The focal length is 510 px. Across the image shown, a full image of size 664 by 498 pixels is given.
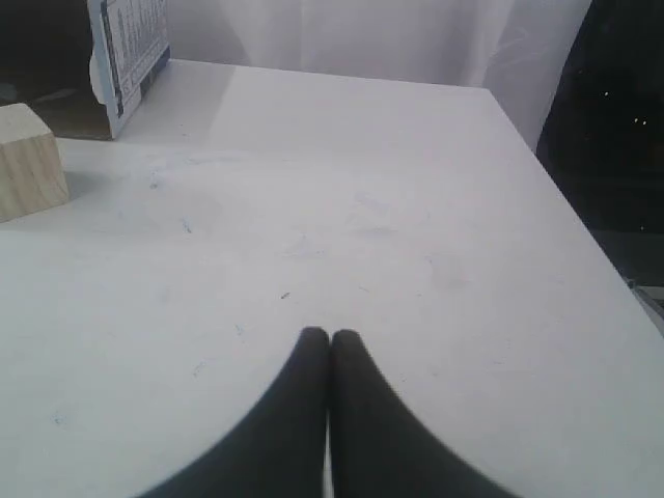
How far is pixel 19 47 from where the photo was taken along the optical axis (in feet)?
1.468

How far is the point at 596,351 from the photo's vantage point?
1.057ft

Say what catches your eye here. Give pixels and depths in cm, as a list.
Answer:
- cube [29, 161]: 36.2 cm

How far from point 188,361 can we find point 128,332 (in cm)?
4.4

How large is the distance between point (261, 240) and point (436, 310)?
0.139m

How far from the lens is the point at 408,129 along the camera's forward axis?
1.812 ft

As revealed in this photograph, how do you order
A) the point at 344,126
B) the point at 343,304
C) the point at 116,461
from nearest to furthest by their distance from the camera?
1. the point at 116,461
2. the point at 343,304
3. the point at 344,126

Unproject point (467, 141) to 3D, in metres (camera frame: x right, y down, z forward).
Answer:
(0.143, -0.090, 0.537)

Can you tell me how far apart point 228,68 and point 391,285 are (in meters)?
0.422

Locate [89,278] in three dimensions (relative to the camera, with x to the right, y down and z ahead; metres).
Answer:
(-0.160, 0.034, 0.342)

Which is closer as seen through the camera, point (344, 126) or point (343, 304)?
point (343, 304)

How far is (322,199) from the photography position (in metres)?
0.434

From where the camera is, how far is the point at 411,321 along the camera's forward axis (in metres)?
0.332

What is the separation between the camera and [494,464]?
260 mm

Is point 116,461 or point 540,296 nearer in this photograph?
point 116,461

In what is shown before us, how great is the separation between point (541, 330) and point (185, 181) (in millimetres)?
304

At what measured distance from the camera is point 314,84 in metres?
0.633

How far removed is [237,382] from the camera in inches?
11.31
